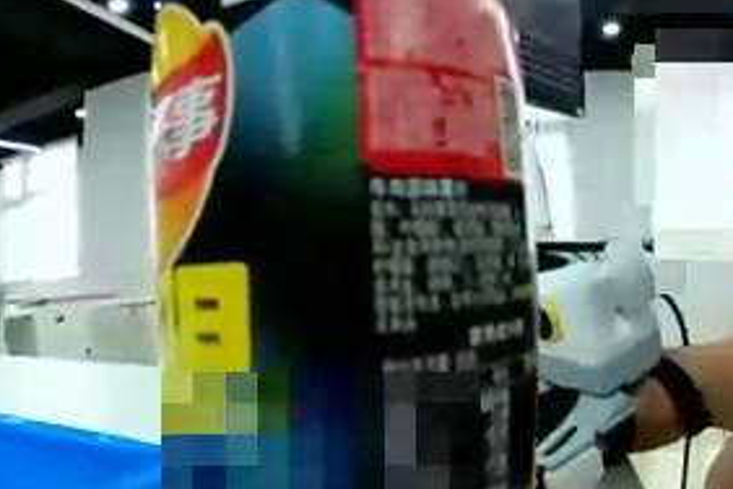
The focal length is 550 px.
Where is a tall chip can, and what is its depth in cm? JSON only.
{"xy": [339, 211], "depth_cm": 6.6}
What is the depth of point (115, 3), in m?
2.943
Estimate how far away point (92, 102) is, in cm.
417.2
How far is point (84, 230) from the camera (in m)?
4.204
